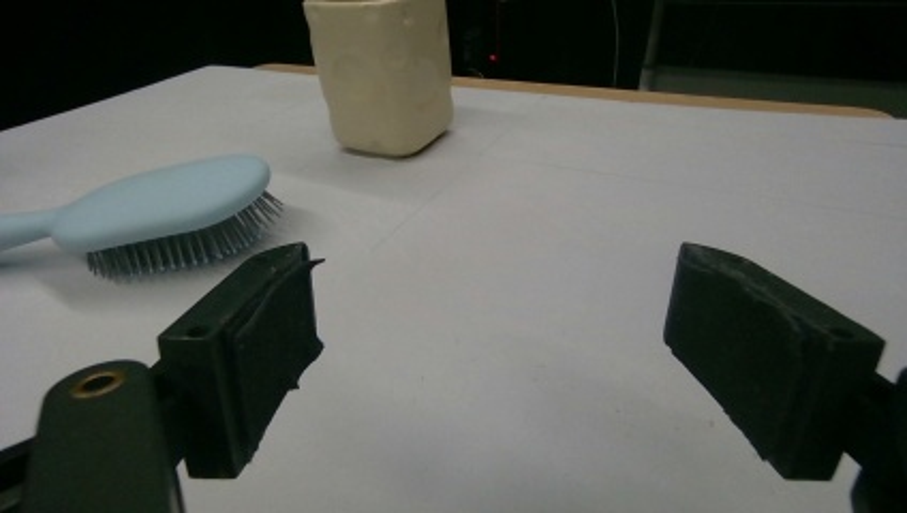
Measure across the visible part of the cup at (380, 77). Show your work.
Actual size: about 9.6 cm
Edge pixels: (320, 80), (451, 74)
Size in the image = sqrt((451 - 320)^2 + (80 - 74)^2) = 131 px
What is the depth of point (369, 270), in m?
0.24
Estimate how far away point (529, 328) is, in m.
0.20
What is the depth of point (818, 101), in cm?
136.7
